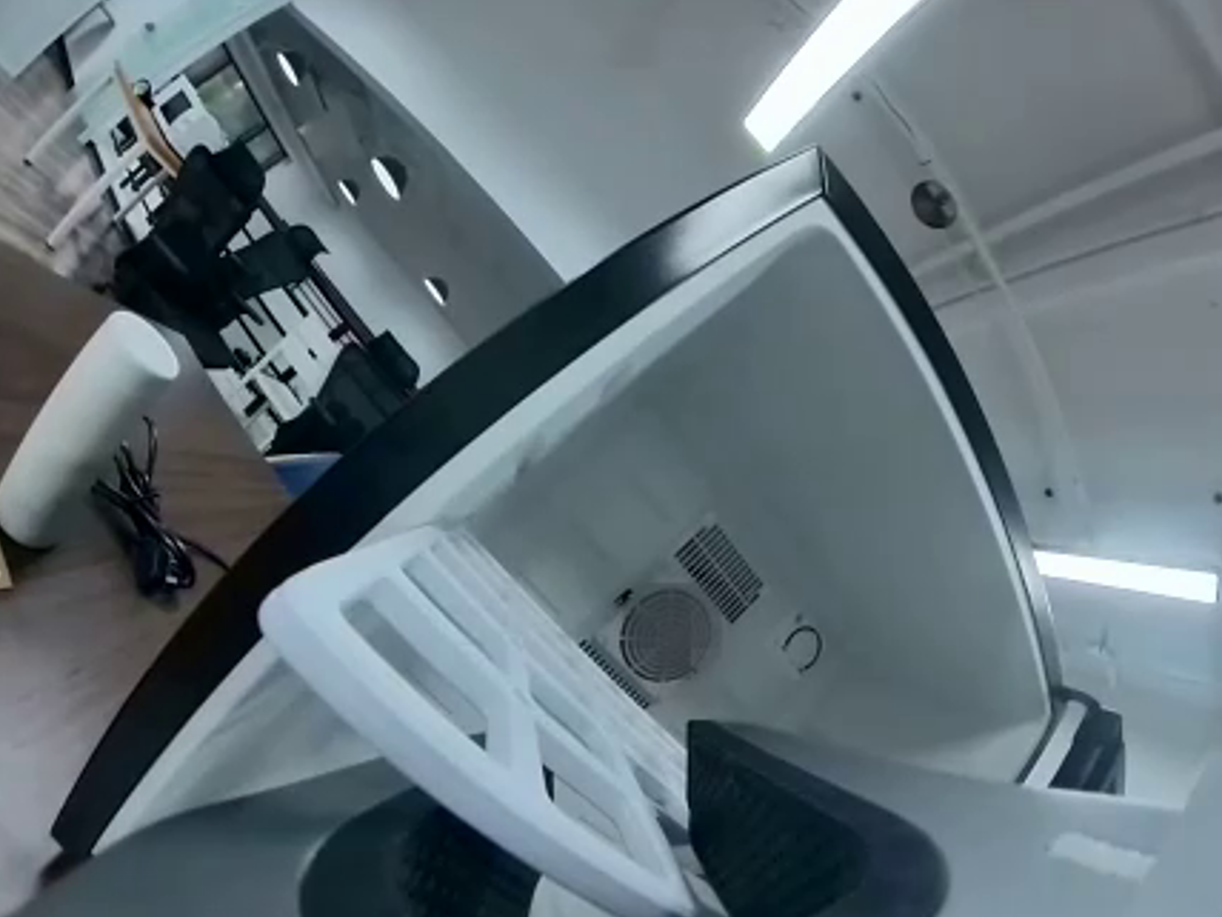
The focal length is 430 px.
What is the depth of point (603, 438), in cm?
33.0
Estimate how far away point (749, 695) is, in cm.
38.0
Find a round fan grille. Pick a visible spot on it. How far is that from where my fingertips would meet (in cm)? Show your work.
Where the fingertips would meet: pixel (647, 718), depth ≈ 11.0 cm
Round fan grille: pixel (666, 629), depth ≈ 34.9 cm
Forward = object depth − fingertip depth = 34.9 − 11.0 = 23.9 cm
Right of the fingertips ≈ 3.3 cm
Down from the fingertips ≈ 3.7 cm
Straight-line distance = √(forward² + right² + down²) = √(23.9² + 3.3² + 3.7²) = 24.4 cm
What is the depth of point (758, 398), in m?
0.251
